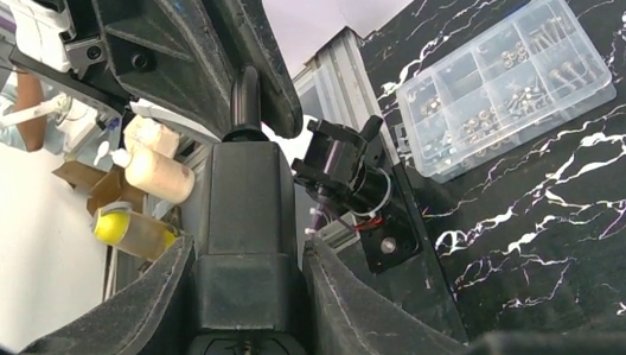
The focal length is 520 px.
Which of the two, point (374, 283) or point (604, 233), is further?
point (374, 283)

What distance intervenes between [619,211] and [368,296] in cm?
45.7

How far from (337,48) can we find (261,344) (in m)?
0.794

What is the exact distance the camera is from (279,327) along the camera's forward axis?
0.335 ft

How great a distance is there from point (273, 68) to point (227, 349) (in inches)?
3.54

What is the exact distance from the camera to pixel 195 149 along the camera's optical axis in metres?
1.051

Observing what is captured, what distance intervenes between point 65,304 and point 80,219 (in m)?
0.511

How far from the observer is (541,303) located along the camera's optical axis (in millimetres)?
489

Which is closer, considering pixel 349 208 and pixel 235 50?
pixel 235 50

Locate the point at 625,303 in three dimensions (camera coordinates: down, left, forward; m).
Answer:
(0.102, -0.252, 0.445)

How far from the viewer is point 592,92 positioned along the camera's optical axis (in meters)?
0.501

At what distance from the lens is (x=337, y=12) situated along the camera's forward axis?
0.827 metres

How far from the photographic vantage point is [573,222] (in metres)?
0.499

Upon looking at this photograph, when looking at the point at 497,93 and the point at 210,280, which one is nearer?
the point at 210,280

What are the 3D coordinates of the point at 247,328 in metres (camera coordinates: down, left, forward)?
(0.030, 0.013, 0.101)

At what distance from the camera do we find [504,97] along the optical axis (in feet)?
1.831

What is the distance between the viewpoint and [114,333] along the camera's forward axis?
0.076 metres

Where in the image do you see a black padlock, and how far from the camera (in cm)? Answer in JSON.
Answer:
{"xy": [246, 209], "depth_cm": 12.1}
